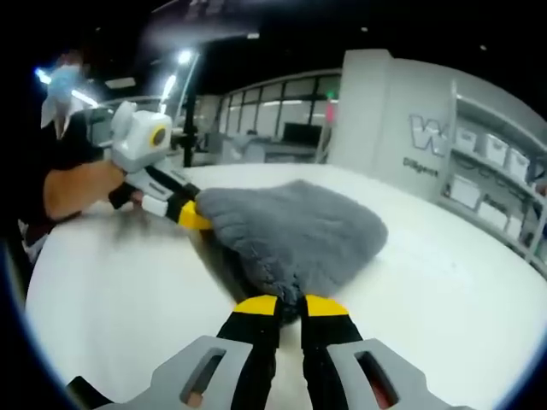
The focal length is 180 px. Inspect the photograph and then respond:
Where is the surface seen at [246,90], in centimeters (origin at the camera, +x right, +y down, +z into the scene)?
(-116.2, -373.6, 449.5)

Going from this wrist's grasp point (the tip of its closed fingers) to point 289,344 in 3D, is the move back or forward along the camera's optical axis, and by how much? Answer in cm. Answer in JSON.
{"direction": "back", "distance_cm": 2.2}

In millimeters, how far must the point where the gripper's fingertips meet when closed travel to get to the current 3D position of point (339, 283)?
35

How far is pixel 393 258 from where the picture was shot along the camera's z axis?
22.1 centimetres

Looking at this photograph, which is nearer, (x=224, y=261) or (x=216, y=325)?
(x=216, y=325)

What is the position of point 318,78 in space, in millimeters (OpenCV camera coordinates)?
(702, -2833, 2985)

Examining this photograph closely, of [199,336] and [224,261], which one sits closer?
[199,336]

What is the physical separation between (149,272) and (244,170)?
482 mm

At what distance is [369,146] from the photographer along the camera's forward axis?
2163 mm

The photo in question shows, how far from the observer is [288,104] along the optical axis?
12.043 feet

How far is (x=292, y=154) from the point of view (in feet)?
7.678

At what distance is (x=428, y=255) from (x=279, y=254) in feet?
0.911

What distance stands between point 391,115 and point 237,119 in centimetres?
450.7

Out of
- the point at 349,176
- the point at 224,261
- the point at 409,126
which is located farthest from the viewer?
the point at 409,126

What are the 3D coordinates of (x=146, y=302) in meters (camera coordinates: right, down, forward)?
(-0.115, 0.075, 0.104)

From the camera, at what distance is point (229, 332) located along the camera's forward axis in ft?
0.203

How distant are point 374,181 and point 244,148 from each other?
184.6 centimetres

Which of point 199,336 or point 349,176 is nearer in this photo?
point 199,336

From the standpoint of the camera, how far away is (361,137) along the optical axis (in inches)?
86.86

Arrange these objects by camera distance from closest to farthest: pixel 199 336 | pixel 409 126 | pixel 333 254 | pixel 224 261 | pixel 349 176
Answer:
pixel 199 336 < pixel 333 254 < pixel 224 261 < pixel 349 176 < pixel 409 126

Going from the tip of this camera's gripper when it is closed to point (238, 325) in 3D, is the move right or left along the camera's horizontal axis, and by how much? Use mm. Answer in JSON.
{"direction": "left", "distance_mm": 32}

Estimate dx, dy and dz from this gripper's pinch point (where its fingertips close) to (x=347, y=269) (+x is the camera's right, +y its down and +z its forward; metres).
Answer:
(0.044, -0.005, 0.021)

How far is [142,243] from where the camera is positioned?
0.554ft

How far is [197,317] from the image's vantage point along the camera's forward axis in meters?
0.111

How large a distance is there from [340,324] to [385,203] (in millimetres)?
492

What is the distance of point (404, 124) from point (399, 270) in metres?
2.548

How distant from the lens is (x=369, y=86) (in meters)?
1.880
